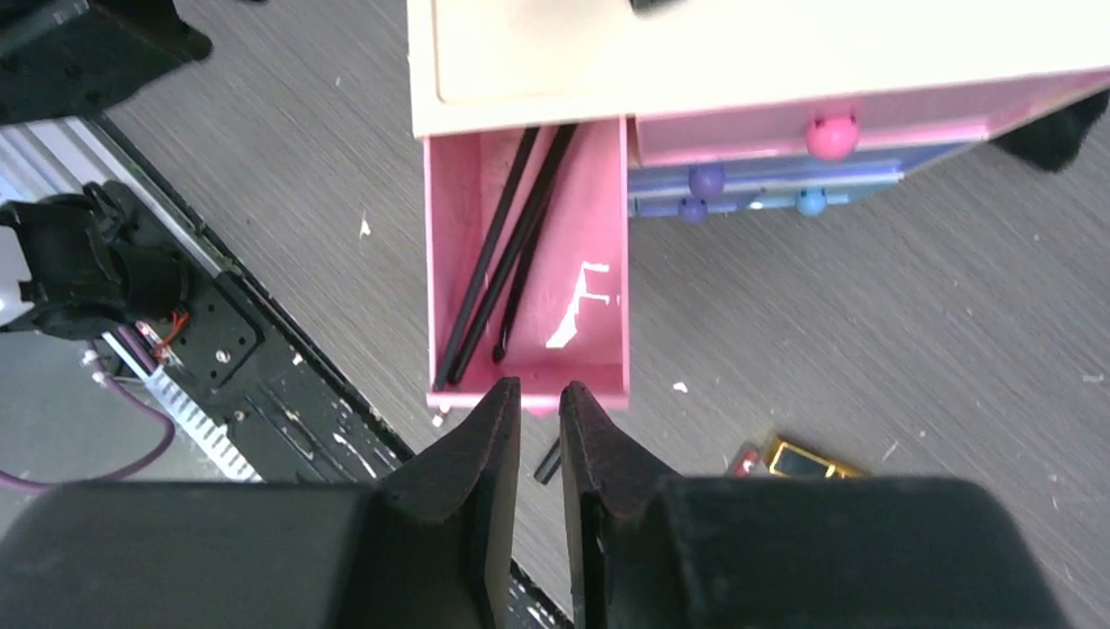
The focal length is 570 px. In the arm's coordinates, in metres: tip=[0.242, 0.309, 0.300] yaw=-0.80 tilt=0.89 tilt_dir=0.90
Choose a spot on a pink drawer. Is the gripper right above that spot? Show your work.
Pink drawer: at (568, 346)
Where the gripper would land: (580, 362)
Offset right in the picture ≈ -0.005 m
Offset up in the picture ≈ 0.008 m
Picture right, in the arm's axes = (cos(yaw), sin(yaw)) = (cos(-0.80), sin(-0.80)) = (0.697, -0.717)
Picture up, in the arm's axes = (-sin(yaw), cos(yaw)) = (0.717, 0.697)
Move = offset right × picture right + offset up × picture up = -0.005 × (0.697, -0.717) + 0.008 × (0.717, 0.697) = (0.002, 0.009) m
Goal = tip + move = (0.242, 0.309) + (0.002, 0.009) = (0.244, 0.318) m
Length of the move = √(0.002² + 0.009²) = 0.009 m
Lined up (within 0.02 m)? 0.009 < 0.02, so yes
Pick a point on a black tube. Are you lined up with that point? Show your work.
Black tube: at (483, 262)
Where the gripper would land: (580, 362)
Offset right in the picture ≈ -0.038 m
Offset up in the picture ≈ 0.044 m
Picture right, in the arm's axes = (cos(yaw), sin(yaw)) = (cos(-0.80), sin(-0.80)) = (0.697, -0.717)
Picture up, in the arm's axes = (-sin(yaw), cos(yaw)) = (0.717, 0.697)
Move = offset right × picture right + offset up × picture up = -0.038 × (0.697, -0.717) + 0.044 × (0.717, 0.697) = (0.005, 0.058) m
Goal = tip + move = (0.242, 0.309) + (0.005, 0.058) = (0.247, 0.367) m
Length of the move = √(0.005² + 0.058²) = 0.058 m
Lined up (within 0.02 m)? 0.058 ≥ 0.02, so no
